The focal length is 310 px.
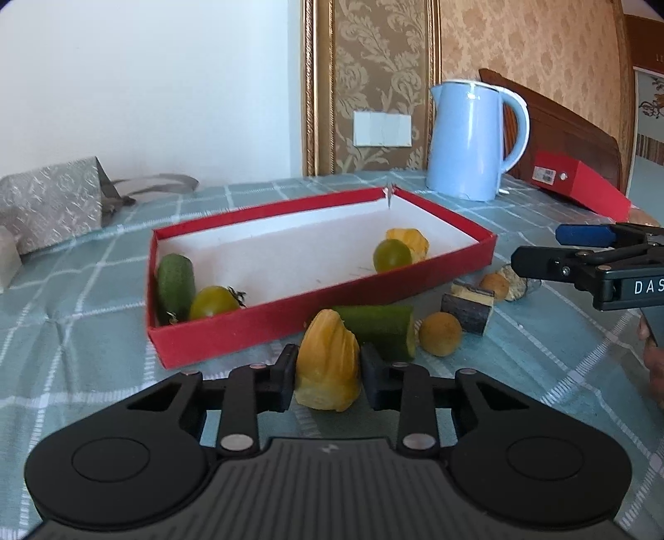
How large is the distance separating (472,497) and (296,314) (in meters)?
0.17

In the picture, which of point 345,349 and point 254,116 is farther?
point 254,116

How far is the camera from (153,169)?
64.0 cm

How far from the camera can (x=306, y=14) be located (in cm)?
51.3

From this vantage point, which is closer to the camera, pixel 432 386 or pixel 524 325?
pixel 432 386

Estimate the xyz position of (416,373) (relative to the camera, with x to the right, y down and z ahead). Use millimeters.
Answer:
(29, 32, 97)

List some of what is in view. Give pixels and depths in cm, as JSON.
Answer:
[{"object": "red box", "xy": [581, 187], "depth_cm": 53.7}, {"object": "red tray", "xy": [233, 332], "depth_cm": 18.3}, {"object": "dark cut block", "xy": [467, 308], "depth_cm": 19.7}, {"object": "round brown fruit", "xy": [440, 335], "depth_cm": 18.4}, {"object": "cut cucumber", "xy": [378, 328], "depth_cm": 17.8}]

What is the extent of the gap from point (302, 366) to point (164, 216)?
41.1cm

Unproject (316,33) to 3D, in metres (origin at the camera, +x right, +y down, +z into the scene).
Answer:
(-0.029, -0.550, 0.545)

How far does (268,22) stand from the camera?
1.878ft

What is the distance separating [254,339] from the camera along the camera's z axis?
0.19 metres

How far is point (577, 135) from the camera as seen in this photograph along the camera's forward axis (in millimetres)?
1044

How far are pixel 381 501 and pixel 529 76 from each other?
4.846 feet

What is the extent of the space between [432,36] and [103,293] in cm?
95.0

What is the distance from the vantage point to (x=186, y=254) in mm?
313

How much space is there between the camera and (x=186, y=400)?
75 mm

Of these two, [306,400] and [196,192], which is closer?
[306,400]

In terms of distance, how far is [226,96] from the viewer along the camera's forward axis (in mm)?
634
